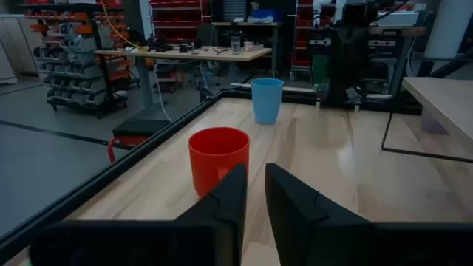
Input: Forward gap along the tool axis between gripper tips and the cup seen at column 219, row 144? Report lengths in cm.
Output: 25.4 cm.
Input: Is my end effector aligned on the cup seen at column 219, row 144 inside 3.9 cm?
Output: No.
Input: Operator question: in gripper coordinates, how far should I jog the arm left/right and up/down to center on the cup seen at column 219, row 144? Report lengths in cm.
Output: Left by 4.1 cm; down by 8.7 cm.
